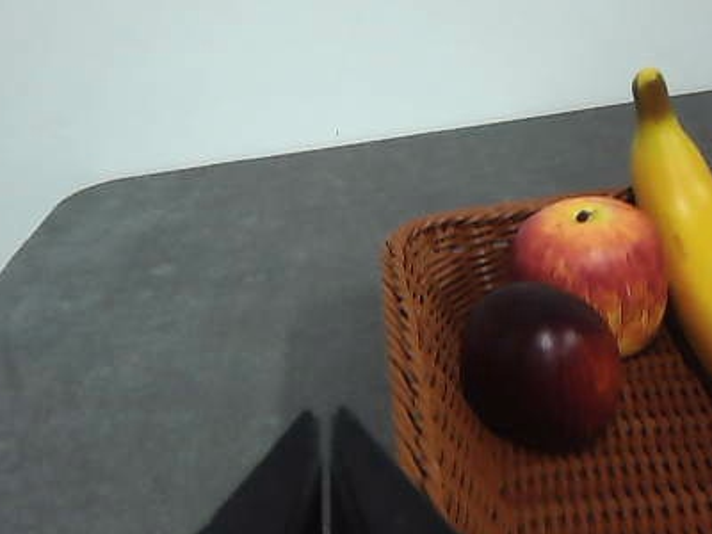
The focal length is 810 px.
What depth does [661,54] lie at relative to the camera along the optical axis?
0.71 metres

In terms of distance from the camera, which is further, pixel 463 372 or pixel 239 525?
pixel 463 372

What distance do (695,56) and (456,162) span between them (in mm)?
237

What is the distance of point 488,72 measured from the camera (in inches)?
28.04

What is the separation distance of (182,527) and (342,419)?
236mm

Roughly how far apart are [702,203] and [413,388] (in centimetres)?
17.0

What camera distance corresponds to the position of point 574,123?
0.70 metres

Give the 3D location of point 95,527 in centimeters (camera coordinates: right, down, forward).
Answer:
(-11.1, 11.1, 34.6)

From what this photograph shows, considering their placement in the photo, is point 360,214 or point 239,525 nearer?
point 239,525

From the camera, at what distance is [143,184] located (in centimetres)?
74.1

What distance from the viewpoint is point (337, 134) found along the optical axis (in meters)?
0.73

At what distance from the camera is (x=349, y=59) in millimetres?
702

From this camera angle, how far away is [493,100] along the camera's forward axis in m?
0.72

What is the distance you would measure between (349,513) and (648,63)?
27.65 inches

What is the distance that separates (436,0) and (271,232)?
254 millimetres

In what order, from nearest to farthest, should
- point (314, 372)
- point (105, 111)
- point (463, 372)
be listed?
1. point (463, 372)
2. point (314, 372)
3. point (105, 111)

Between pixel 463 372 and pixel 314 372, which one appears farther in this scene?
pixel 314 372

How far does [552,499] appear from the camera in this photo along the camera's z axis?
0.32 metres

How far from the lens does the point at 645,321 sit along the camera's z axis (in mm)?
362

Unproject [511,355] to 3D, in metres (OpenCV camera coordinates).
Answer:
(0.060, 0.034, 0.316)

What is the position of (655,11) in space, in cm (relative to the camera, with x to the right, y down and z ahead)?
(25.4, -21.8, 69.3)

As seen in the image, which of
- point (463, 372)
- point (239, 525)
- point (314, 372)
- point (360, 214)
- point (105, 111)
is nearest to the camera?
point (239, 525)

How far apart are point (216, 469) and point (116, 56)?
45.1 cm
